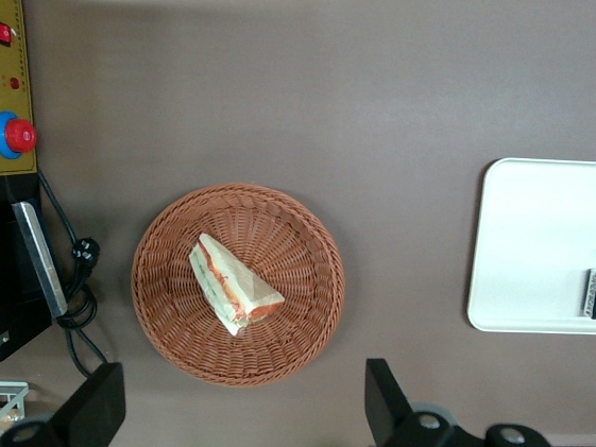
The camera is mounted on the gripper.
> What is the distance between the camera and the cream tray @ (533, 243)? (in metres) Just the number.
0.617
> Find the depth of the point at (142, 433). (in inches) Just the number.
26.3
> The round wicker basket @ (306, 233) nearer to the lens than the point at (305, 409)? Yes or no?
yes
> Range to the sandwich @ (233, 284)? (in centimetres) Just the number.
51.6
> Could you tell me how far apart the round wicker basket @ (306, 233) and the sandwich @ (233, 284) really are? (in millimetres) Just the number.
127
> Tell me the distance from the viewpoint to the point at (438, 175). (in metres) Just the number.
0.597
